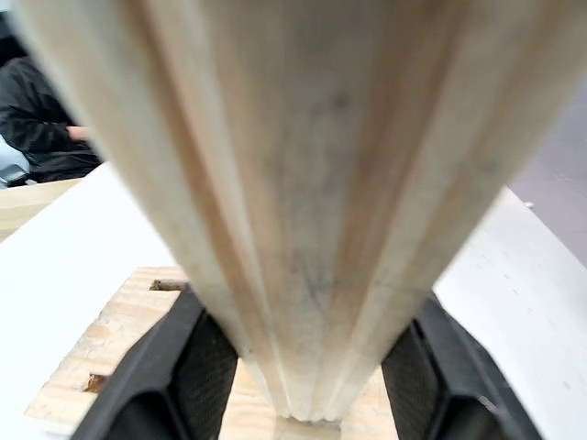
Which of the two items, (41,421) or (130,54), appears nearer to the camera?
(130,54)

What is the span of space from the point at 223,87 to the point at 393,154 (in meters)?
0.027

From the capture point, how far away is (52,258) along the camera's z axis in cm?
29.4

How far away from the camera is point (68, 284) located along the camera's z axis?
26.6 centimetres

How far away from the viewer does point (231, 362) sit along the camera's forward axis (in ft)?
0.232

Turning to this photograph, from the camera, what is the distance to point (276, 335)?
0.068 m

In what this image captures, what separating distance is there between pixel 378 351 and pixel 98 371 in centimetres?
14.9

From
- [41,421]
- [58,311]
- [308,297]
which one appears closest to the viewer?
[308,297]

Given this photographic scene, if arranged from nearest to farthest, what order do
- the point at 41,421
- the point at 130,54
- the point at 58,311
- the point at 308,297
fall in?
the point at 130,54, the point at 308,297, the point at 41,421, the point at 58,311

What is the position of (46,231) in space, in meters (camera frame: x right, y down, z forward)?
(-0.304, -0.011, 0.330)

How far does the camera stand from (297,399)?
0.099m

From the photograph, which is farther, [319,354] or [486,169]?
[319,354]

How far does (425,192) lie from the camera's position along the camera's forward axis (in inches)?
1.84

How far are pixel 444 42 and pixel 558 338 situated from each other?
0.256 meters

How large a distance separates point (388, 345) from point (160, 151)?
0.206 ft

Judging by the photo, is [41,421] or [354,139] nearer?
[354,139]

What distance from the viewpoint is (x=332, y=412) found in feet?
0.360

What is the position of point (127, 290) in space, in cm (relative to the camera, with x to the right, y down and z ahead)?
(-12.0, 3.4, 19.3)

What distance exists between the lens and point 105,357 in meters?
0.149

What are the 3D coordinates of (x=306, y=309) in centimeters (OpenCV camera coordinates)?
(0.1, 1.5, 6.0)

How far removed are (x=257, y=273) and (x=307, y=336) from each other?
22 millimetres

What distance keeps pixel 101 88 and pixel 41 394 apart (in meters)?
0.194

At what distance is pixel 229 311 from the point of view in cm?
6.3
